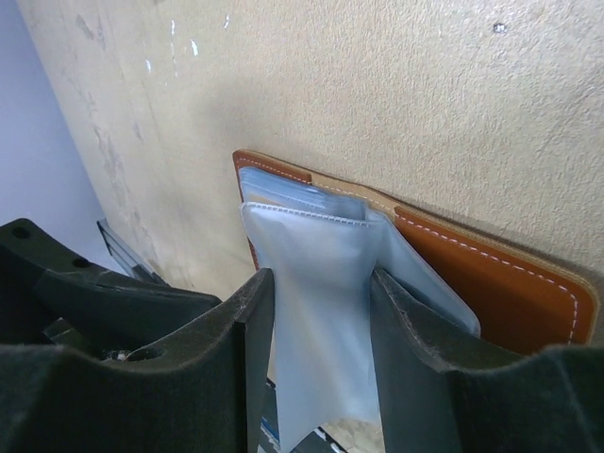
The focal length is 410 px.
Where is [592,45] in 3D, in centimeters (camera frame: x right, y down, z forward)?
(5.4, -3.3, 7.2)

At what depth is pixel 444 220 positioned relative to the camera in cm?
11.6

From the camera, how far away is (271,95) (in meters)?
0.163

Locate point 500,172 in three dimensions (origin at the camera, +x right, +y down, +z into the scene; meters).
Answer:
(0.048, -0.013, 0.097)

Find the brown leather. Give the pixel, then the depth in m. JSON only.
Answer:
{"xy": [503, 284], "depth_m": 0.104}

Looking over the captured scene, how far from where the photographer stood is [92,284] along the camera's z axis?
7.12 inches

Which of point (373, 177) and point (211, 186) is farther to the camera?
point (211, 186)

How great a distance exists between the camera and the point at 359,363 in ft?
0.502

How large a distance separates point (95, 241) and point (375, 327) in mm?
668

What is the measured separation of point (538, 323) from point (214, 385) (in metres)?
0.081

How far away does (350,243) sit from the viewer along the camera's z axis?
133 mm

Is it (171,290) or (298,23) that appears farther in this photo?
(171,290)

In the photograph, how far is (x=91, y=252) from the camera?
689 mm

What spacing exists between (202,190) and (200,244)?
0.209 ft

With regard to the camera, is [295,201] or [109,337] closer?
[295,201]

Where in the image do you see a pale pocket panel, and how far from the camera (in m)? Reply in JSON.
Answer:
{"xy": [318, 256], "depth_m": 0.139}

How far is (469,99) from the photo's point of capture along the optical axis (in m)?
0.096

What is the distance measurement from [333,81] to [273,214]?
48 millimetres

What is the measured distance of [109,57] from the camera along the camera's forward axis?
0.311m
